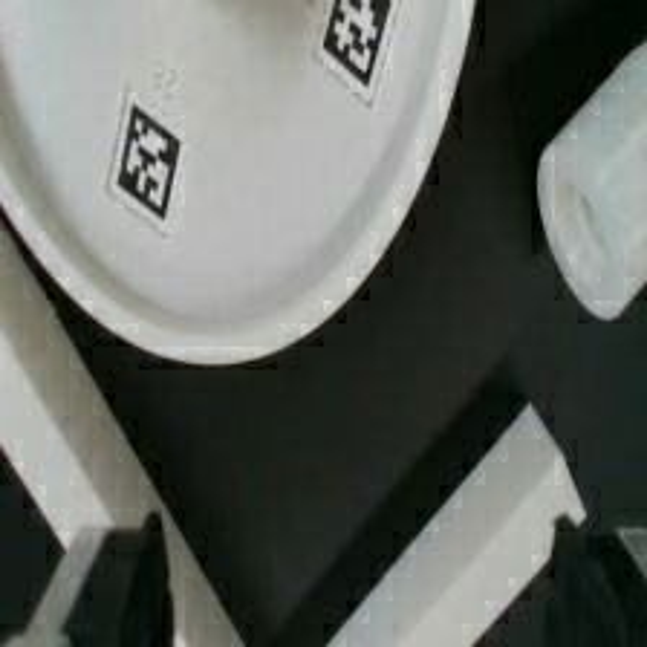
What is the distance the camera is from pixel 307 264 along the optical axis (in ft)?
0.623

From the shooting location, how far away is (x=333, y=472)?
0.701ft

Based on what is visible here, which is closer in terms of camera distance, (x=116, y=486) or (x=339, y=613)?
(x=116, y=486)

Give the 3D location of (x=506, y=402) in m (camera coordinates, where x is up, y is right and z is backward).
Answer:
(-0.022, 0.082, -0.211)

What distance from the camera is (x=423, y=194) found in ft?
0.633

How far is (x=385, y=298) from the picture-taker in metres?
0.200

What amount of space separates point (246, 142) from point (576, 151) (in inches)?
4.88

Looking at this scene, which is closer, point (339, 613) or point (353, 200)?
point (353, 200)

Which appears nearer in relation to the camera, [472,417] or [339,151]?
[339,151]

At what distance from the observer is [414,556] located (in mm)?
207

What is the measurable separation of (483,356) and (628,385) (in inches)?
2.74

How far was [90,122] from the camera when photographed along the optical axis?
0.582ft

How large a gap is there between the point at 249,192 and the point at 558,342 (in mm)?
142

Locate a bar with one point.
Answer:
(564,463)

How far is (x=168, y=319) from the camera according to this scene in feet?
0.639

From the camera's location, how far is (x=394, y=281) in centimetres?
19.9

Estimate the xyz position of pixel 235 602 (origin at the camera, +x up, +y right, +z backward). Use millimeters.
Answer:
(-78, -45, -223)

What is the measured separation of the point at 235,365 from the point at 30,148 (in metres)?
0.092
